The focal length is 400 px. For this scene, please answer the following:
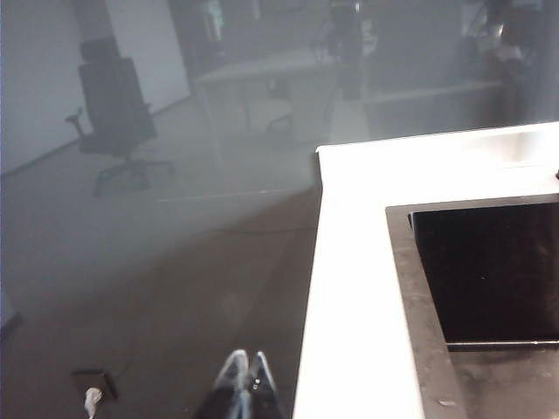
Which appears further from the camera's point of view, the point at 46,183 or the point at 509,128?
the point at 46,183

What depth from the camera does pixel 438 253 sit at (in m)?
0.498

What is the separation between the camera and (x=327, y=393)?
0.272 meters

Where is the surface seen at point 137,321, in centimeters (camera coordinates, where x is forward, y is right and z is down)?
(81.1, -30.4, 22.7)

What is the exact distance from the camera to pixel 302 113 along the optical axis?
23.44 inches

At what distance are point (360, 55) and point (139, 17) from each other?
12.45 inches

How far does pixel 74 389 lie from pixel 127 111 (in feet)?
2.263

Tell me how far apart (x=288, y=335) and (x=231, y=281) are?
0.161 meters

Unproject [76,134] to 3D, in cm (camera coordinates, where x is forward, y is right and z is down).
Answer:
(65.4, -34.6, -12.4)

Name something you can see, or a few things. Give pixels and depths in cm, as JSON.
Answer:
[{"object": "sink", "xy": [489, 270], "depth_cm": 49.7}, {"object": "plug", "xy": [93, 395], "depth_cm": 91.6}, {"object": "office chair", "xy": [113, 113], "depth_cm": 63.1}]

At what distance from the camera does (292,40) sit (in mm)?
554

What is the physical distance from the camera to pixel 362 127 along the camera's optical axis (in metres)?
0.595

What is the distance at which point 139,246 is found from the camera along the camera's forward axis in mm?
734

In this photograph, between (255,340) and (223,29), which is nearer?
(223,29)

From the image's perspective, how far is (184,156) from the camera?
64.8 cm

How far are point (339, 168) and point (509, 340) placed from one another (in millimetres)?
332

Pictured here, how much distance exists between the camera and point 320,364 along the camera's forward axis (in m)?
0.297

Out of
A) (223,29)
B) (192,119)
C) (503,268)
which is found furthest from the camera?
(192,119)
